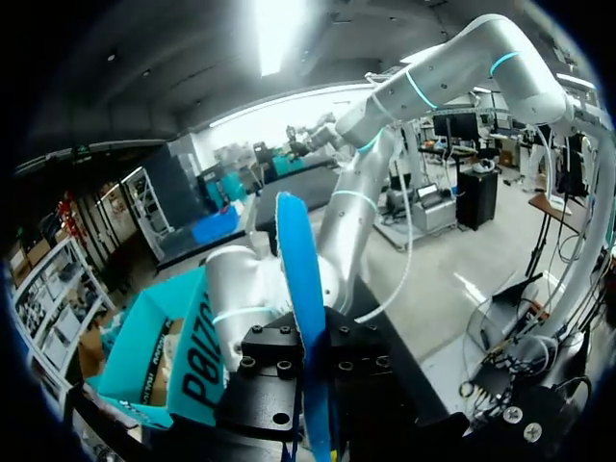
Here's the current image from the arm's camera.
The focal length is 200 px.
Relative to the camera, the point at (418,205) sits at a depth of 165 cm.
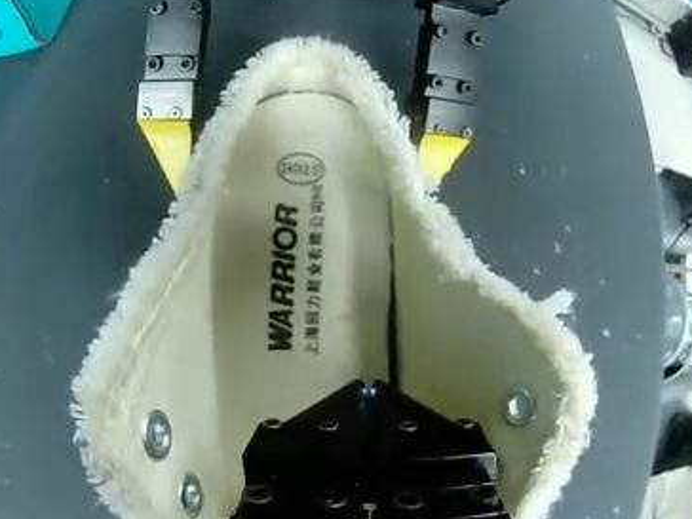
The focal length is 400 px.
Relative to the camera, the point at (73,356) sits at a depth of 14 cm.
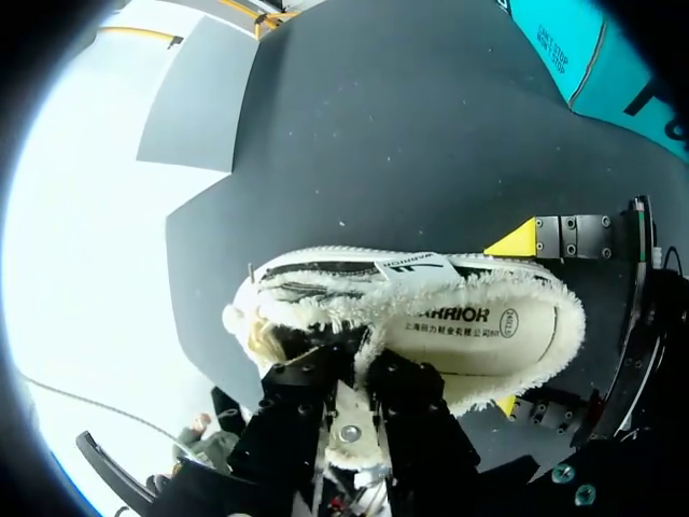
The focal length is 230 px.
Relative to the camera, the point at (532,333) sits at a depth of 10 cm.
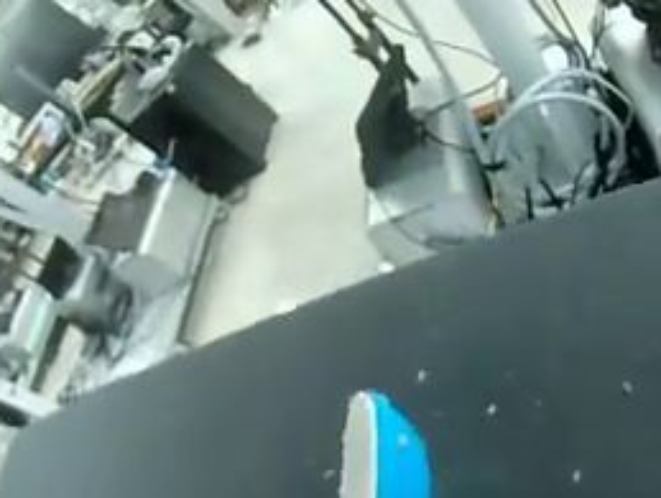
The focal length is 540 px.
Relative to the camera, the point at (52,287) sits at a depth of 214 cm.
